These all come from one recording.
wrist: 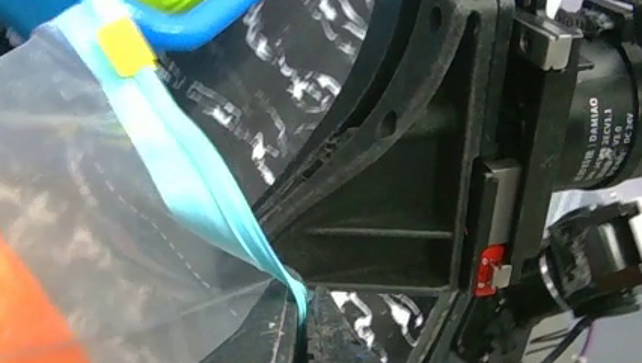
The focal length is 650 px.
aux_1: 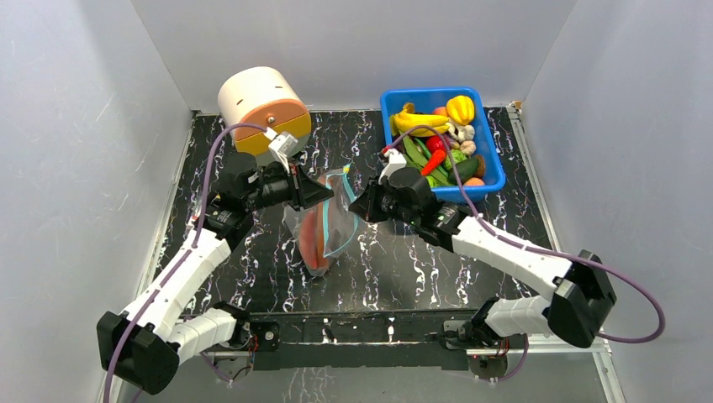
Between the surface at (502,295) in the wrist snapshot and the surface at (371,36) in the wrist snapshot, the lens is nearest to the surface at (371,36) in the wrist snapshot.
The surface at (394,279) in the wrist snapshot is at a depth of 22.1 cm.
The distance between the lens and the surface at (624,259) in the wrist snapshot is 49.4 cm.
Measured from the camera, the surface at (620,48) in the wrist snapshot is 21.0 cm away.
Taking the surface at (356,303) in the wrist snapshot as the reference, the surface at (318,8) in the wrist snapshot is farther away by 12.9 cm.
